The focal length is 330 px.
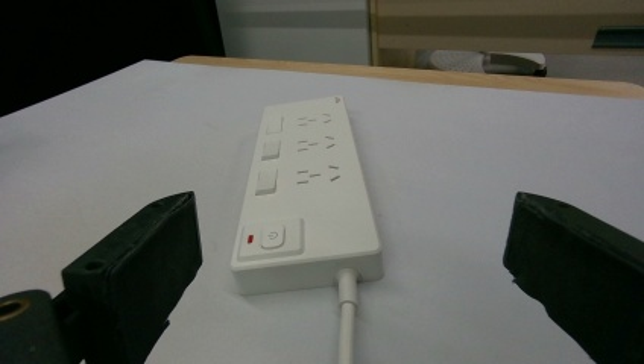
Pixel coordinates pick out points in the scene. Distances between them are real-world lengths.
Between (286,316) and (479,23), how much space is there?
1.44 meters

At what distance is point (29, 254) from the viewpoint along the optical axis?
0.809 ft

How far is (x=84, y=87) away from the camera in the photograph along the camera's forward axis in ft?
1.94

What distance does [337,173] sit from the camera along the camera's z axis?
0.24 metres

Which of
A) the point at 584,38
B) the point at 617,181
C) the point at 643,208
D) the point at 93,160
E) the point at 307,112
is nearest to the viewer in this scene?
the point at 643,208

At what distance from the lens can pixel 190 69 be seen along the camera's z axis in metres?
0.59

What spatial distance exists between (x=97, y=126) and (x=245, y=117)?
20.9 cm

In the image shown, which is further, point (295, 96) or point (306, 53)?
point (306, 53)

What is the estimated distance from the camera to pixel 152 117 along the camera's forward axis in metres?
0.43

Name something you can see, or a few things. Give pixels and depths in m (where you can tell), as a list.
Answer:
- white power strip [307, 200]: 0.219 m
- cord [345, 319]

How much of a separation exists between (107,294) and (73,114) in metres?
0.55

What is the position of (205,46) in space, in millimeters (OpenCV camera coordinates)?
(-503, -591, 1432)

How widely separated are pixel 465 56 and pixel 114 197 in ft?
6.11

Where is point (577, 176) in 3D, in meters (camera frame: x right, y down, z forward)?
(0.186, -0.004, 0.237)

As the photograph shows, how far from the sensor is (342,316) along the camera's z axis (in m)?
0.17

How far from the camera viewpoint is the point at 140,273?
0.07 metres

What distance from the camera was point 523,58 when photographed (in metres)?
1.72

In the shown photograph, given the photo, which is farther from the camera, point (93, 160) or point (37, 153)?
point (37, 153)
